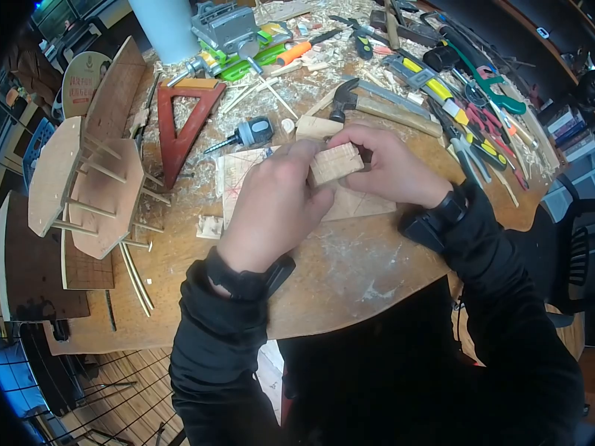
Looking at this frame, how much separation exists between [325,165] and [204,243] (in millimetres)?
190

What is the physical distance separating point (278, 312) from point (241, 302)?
0.085 meters

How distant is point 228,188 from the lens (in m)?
0.300

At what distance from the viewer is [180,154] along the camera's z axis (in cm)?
31.2

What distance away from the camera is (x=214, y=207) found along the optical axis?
30.6cm

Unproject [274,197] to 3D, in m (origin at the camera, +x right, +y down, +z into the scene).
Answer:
(-0.020, -0.022, 0.197)

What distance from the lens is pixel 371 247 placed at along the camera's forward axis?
28.8 cm

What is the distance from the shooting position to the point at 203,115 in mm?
318

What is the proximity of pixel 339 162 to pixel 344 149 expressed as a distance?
0.71 inches

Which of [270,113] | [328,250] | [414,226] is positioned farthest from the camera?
[270,113]

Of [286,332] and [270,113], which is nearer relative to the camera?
[286,332]

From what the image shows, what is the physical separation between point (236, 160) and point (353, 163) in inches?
6.30

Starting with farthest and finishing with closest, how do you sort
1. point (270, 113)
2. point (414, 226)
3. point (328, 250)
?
point (270, 113), point (328, 250), point (414, 226)

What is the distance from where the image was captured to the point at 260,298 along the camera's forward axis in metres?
0.222

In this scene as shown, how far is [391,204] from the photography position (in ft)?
0.939

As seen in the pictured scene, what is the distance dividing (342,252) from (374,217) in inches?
2.55

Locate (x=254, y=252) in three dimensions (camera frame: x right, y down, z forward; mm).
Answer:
(-38, 25, 197)

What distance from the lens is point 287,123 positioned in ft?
1.019

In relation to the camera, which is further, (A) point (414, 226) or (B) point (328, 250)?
(B) point (328, 250)

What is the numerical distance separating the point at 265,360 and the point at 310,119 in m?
1.010

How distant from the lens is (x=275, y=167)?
0.200 m

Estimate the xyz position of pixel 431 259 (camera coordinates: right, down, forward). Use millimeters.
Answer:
(190, 52, 283)
